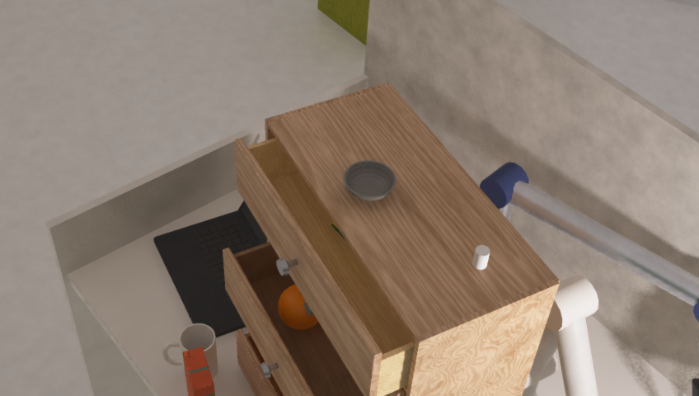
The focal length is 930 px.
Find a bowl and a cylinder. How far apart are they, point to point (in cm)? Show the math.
Bowl: at (369, 180), depth ≈ 141.9 cm
Cylinder: at (480, 256), depth ≈ 129.1 cm
Offset in the image plane ≈ 18.7 cm
Depth offset = 141.9 - 129.1 = 12.8 cm
Straight-line distance = sqrt(offset in the image plane^2 + depth offset^2) = sqrt(18.7^2 + 12.8^2) = 22.7 cm
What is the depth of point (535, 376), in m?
1.74
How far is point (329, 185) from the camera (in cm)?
141.2
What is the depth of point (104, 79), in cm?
397.4
